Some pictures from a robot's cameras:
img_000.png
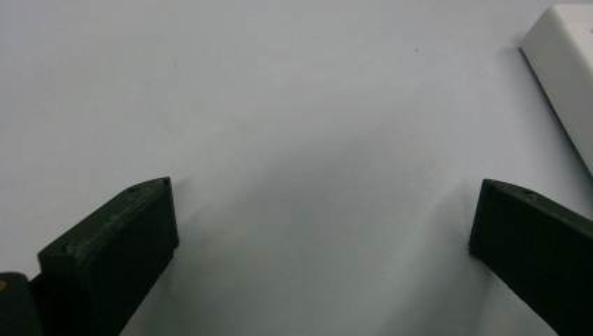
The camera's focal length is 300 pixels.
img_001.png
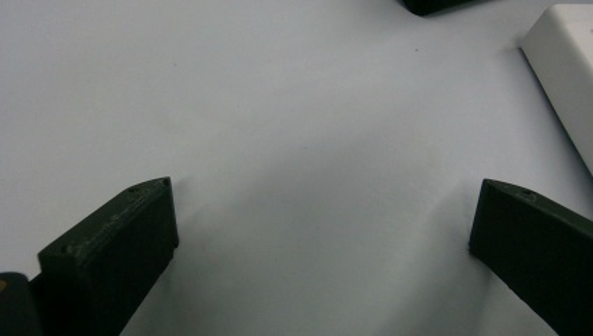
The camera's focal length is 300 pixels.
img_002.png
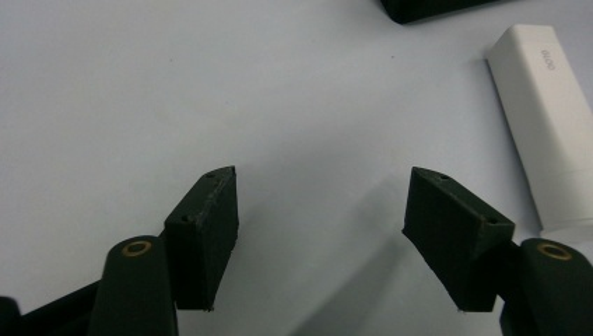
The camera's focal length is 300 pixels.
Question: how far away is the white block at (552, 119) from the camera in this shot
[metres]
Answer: Approx. 0.109 m

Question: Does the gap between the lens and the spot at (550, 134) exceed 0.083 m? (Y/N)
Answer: Y

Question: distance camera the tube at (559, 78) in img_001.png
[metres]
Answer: Approx. 0.114 m

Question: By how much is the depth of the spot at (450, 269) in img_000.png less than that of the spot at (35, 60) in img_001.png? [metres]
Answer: 0.040 m

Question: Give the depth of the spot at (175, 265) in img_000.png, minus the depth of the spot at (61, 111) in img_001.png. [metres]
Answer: -0.027 m

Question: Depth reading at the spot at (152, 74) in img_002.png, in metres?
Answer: Approx. 0.141 m

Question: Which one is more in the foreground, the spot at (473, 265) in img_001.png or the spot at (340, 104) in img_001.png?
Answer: The spot at (473, 265) in img_001.png

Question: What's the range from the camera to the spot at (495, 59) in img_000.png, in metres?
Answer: Approx. 0.132 m

